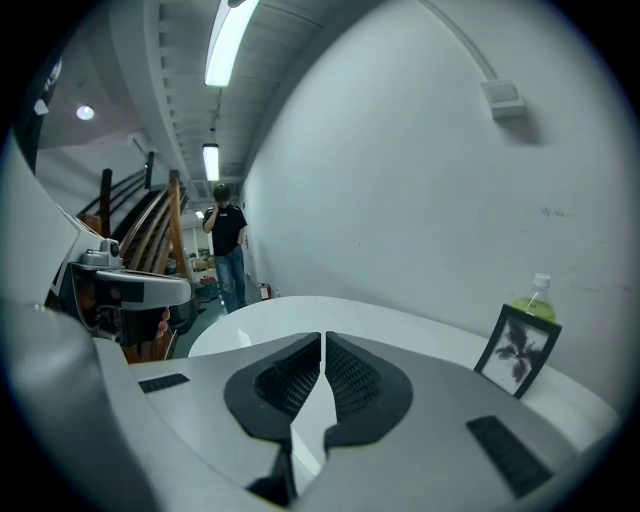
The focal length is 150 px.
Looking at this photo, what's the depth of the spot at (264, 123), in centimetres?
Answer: About 142.1cm.
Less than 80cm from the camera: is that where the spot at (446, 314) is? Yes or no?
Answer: Yes
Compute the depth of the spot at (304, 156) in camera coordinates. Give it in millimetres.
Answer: Roughly 828mm from the viewpoint.
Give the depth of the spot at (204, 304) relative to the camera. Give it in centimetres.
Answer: 238.6cm, roughly.
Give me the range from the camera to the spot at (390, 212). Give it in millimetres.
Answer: I'd say 469mm.
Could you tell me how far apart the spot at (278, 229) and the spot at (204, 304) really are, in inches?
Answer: Just about 94.5in.
